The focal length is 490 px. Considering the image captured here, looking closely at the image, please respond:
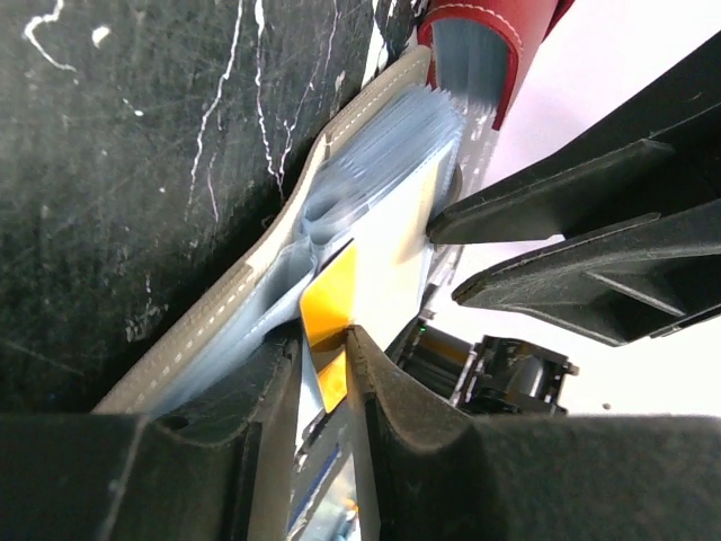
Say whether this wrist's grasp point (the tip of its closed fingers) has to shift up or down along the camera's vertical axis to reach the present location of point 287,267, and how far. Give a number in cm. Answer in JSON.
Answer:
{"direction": "up", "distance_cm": 2.0}

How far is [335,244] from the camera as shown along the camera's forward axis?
0.361 ft

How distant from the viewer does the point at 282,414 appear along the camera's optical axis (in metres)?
0.094

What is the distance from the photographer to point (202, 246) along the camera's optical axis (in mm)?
91

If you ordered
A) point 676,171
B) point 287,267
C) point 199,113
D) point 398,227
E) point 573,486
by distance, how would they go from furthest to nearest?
point 676,171
point 398,227
point 287,267
point 199,113
point 573,486

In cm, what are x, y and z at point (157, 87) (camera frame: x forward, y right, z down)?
(6.5, -2.8, -2.5)

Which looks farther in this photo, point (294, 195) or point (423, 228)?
point (423, 228)

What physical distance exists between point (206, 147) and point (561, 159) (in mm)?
111

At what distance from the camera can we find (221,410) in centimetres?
7.8

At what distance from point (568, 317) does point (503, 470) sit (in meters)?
0.146

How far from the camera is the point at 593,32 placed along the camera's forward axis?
575 millimetres

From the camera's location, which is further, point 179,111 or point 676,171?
point 676,171

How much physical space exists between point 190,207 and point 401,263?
0.083 meters

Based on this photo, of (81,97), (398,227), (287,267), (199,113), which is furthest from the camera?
(398,227)

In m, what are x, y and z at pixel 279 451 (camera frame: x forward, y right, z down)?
(0.094, -0.016, 0.035)

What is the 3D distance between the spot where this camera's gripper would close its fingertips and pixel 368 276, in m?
0.026

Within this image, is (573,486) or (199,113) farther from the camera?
(199,113)

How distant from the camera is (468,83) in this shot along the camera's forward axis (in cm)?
18.1

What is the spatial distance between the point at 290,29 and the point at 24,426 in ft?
0.268

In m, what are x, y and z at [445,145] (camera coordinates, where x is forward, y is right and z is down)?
(0.129, 0.022, -0.033)

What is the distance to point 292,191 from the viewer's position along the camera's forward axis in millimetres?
118

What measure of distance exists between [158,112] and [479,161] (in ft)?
1.615

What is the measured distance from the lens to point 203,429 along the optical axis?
68mm

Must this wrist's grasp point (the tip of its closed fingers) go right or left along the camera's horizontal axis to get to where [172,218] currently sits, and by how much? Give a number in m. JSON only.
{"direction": "left", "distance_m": 0.019}

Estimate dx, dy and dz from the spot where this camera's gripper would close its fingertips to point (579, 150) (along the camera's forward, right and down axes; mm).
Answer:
(1, 78, -55)

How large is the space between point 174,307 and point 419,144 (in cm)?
7.3

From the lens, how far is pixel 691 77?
5.84 inches
